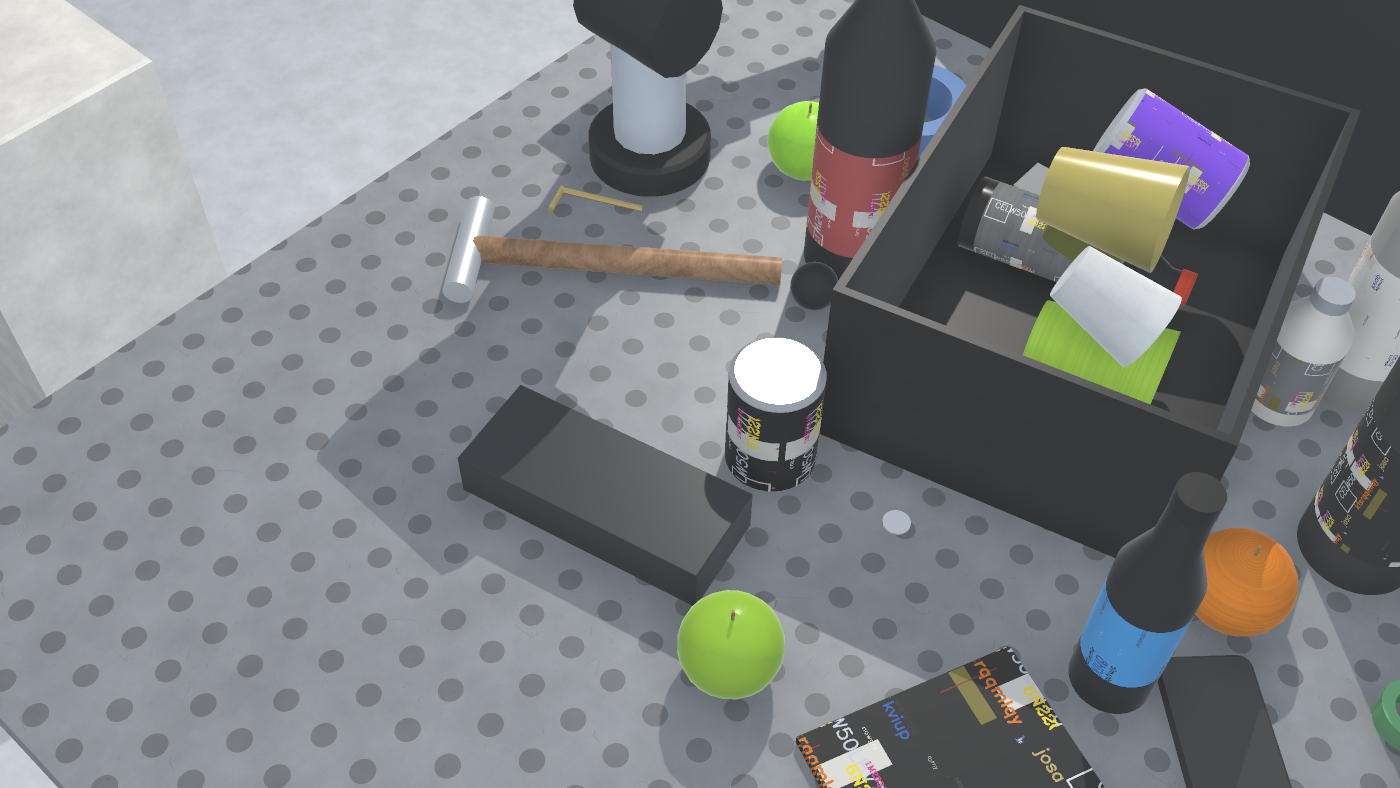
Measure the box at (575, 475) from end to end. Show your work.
Real size ≈ 21.8 cm
Endpoints: (482, 429), (730, 553)
Size in pixels = √((730 - 482)² + (553 - 429)²) = 277 px
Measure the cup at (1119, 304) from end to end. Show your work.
Real size ≈ 8.3 cm
Endpoints: (1071, 264), (1157, 336)
Size in pixels = √((1157 - 1071)² + (336 - 264)²) = 112 px
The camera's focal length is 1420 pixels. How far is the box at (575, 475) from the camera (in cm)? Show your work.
Distance from the camera = focal length · real size / size in pixels = 1420 · 21.8 / 277 = 111.8 cm
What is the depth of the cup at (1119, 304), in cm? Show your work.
Distance from the camera = focal length · real size / size in pixels = 1420 · 8.3 / 112 = 105.2 cm
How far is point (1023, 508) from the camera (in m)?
1.11
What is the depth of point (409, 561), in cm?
108.6
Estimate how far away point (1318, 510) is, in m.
1.07
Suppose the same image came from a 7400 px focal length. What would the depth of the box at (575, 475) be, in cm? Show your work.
Distance from the camera = focal length · real size / size in pixels = 7400 · 21.8 / 277 = 582.4 cm
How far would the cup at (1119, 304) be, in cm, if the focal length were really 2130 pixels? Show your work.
Distance from the camera = focal length · real size / size in pixels = 2130 · 8.3 / 112 = 157.8 cm
